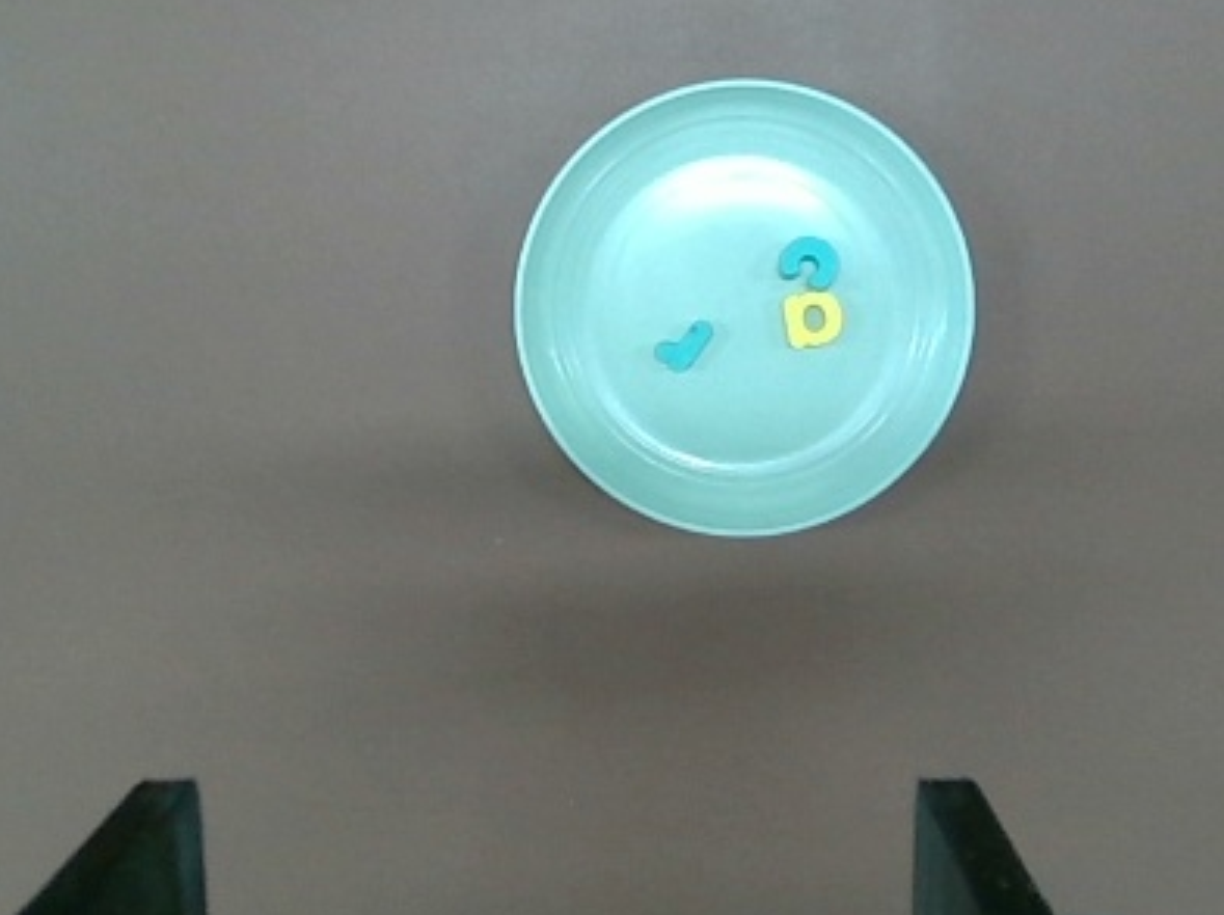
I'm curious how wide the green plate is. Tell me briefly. The green plate is approximately 19.7 centimeters in width.
